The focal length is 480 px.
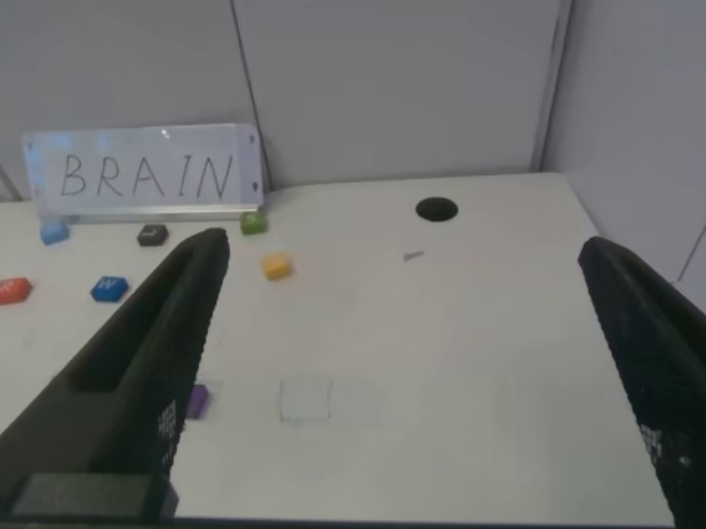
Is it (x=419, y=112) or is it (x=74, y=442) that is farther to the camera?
(x=419, y=112)

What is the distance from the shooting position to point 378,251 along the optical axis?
61.4 centimetres

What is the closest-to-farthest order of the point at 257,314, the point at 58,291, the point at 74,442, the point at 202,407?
1. the point at 74,442
2. the point at 202,407
3. the point at 257,314
4. the point at 58,291

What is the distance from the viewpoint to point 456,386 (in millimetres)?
458

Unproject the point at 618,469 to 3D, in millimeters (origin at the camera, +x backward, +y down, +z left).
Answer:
(-386, 170, -220)

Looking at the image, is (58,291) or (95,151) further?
(95,151)

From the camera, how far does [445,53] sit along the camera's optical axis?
62.2 cm

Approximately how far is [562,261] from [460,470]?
0.30 metres

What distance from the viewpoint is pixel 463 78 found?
2.110 feet

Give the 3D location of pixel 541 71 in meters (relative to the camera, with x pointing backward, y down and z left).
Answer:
(-0.640, -0.261, -0.256)

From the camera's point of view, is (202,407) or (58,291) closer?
(202,407)

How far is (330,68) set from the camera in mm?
633

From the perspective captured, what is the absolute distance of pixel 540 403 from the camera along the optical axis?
0.44 m

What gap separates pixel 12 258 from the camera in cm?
66.7

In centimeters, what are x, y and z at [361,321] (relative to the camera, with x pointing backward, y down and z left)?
(-52.9, 6.3, -1.0)

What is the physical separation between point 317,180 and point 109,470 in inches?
27.07

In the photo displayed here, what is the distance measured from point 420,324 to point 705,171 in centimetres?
30.3

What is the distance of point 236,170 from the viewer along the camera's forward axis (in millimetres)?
675

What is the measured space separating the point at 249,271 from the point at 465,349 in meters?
0.28

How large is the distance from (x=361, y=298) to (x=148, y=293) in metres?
0.46

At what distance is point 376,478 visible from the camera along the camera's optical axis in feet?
1.31

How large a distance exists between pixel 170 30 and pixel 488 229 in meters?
0.48

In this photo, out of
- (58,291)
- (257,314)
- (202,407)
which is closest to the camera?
(202,407)
